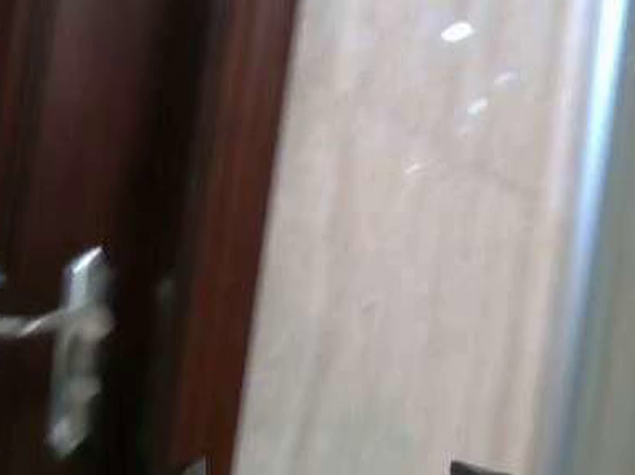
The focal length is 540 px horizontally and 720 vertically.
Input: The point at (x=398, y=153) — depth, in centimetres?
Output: Around 60.6 cm.
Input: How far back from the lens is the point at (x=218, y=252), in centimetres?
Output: Approximately 46.7 cm.
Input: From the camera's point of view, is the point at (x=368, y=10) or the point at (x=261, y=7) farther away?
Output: That's the point at (x=368, y=10).
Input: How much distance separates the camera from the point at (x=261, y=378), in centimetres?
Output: It's about 50.9 cm away.
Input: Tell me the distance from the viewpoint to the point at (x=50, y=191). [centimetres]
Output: Approximately 48.8 cm.
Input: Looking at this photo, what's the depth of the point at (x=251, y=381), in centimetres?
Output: 50.3 cm from the camera.
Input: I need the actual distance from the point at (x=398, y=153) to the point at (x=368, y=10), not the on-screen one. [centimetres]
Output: Just about 11.7 cm.
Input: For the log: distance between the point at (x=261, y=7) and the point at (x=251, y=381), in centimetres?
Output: Just about 25.6 cm.
